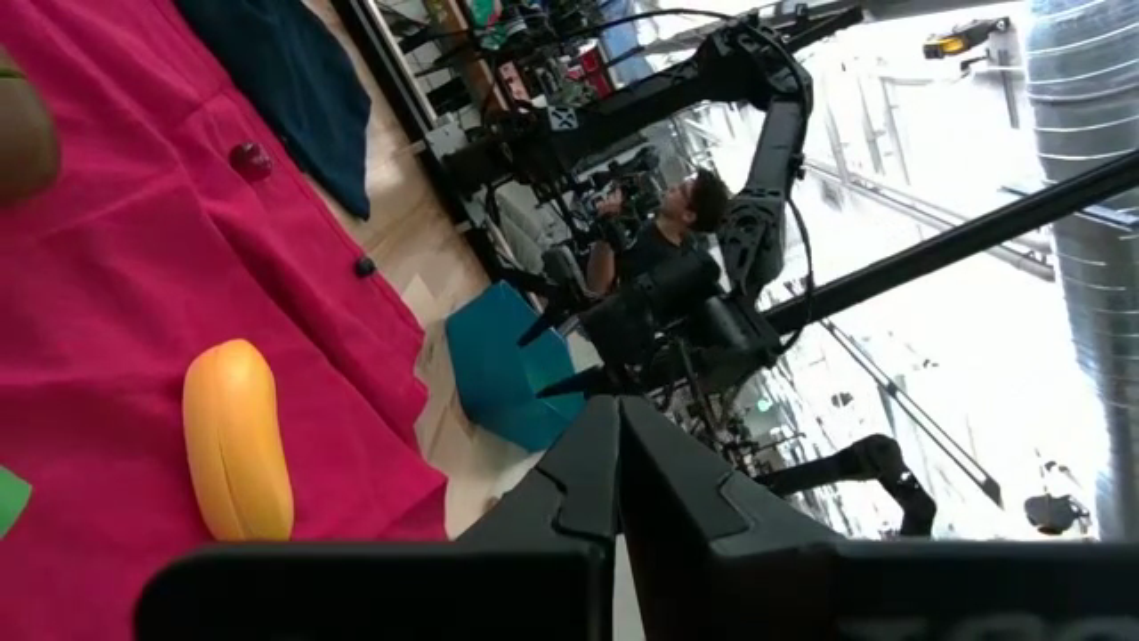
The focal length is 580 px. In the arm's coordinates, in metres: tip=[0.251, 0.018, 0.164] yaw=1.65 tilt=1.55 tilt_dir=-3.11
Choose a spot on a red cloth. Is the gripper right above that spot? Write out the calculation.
Red cloth: pixel (168, 259)
Going straight down, the gripper lands: below the picture
Error right in the picture ≈ -0.076 m
Error up in the picture ≈ 0.155 m
Picture right, in the arm's axes = (cos(yaw), sin(yaw)) = (cos(1.65), sin(1.65)) = (-0.079, 0.997)
Picture up, in the arm's axes = (-sin(yaw), cos(yaw)) = (-0.997, -0.079)
Move = error right × picture right + error up × picture up = -0.076 × (-0.079, 0.997) + 0.155 × (-0.997, -0.079) = (-0.149, -0.088) m
Goal = tip + move = (0.251, 0.018) + (-0.149, -0.088) = (0.102, -0.070) m
Length of the move = √((-0.149)² + (-0.088)²) = 0.173 m
Lined up (within 0.02 m)? 0.173 ≥ 0.02, so no
